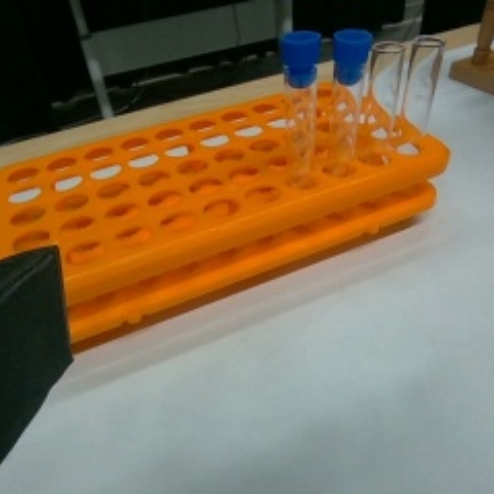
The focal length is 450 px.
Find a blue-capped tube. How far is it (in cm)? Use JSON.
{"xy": [301, 42], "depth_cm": 18.1}
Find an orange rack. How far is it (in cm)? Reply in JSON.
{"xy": [165, 204], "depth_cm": 23.3}
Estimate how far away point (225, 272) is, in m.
0.226
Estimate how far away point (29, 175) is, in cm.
27.0
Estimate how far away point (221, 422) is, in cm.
18.8
